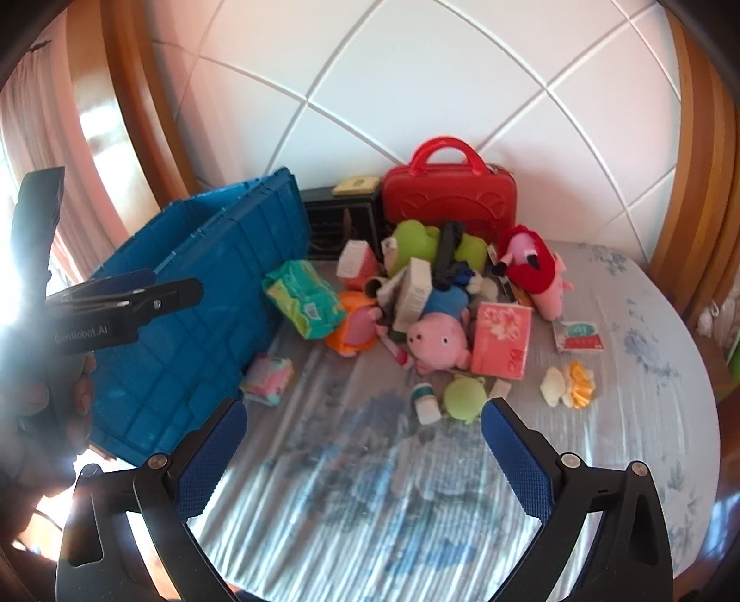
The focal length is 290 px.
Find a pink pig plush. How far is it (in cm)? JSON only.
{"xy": [438, 341], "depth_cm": 42.7}
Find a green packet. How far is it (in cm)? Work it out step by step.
Location: (306, 299)
Opposite edges: (279, 267), (333, 330)
Apparent span = √((333 − 279)² + (330 − 267)²) = 83 px
True span ≈ 14.6 cm
Depth = focal length × true span ÷ apparent span = 290 × 14.6 ÷ 83 = 51.0 cm
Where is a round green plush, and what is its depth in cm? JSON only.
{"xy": [466, 396], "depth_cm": 39.4}
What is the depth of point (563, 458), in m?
0.07
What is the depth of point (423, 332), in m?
0.42
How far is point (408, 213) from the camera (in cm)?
56.5
